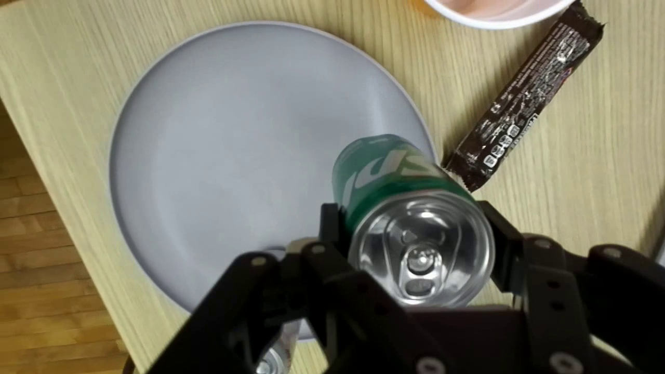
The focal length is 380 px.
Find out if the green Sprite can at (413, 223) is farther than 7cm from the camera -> Yes
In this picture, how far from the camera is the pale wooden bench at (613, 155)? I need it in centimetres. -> 29.0cm
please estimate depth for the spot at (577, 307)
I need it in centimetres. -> 8.4cm
